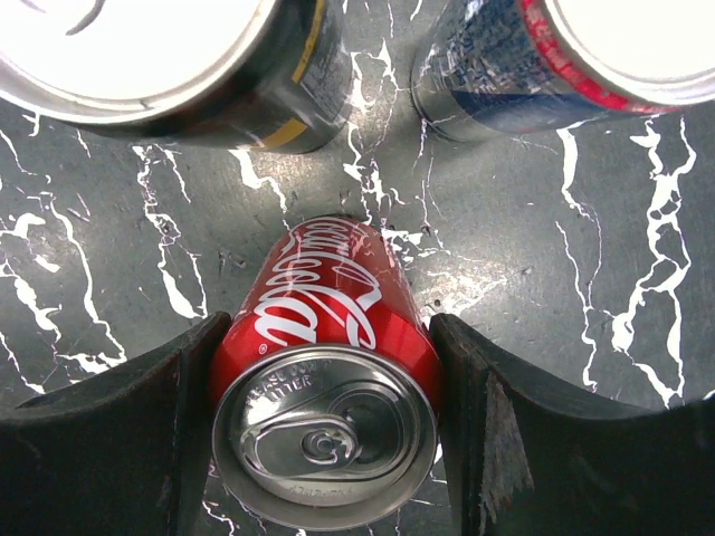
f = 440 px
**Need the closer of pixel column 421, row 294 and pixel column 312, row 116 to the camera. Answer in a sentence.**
It's pixel column 312, row 116.

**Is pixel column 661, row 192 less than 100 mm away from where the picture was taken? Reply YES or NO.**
NO

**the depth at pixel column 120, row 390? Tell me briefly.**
Approximately 80 mm.

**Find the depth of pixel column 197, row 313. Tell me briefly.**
Depth: 218 mm.

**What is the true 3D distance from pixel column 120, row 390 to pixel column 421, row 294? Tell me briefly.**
Around 157 mm, point to point.

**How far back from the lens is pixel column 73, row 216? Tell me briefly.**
Somewhere near 206 mm.

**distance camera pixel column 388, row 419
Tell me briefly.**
100 mm or so.

